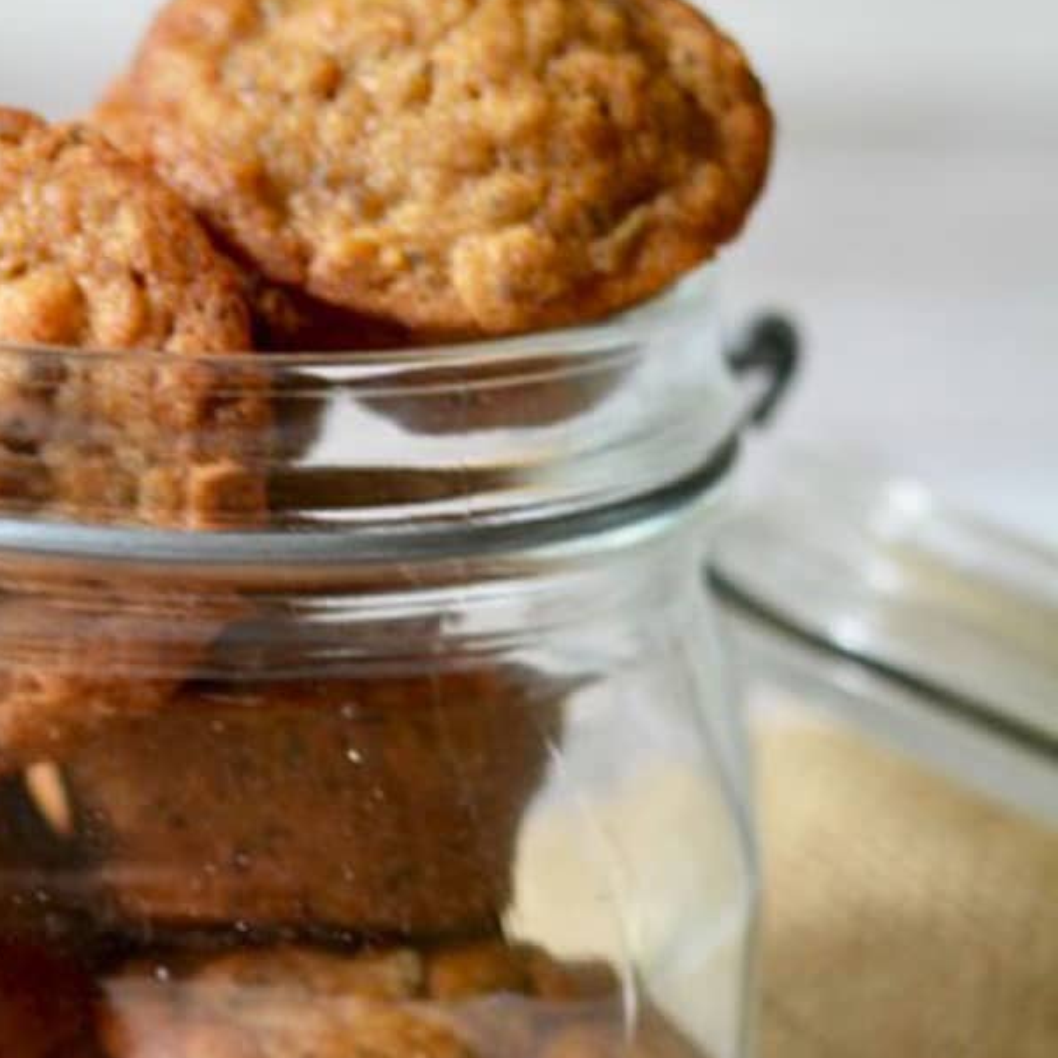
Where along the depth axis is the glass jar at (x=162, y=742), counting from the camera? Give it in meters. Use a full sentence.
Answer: The camera is separated from the glass jar at (x=162, y=742) by 0.424 m.
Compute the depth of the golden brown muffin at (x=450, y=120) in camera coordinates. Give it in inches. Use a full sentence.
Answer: In camera coordinates, the golden brown muffin at (x=450, y=120) has a depth of 16.6 in.
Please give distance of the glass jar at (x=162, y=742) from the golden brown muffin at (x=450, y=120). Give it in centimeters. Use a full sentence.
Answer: The distance from the glass jar at (x=162, y=742) to the golden brown muffin at (x=450, y=120) is 5.5 cm.
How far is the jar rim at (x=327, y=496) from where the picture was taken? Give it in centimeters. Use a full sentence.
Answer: Looking through the camera, the jar rim at (x=327, y=496) is about 41.9 cm away.
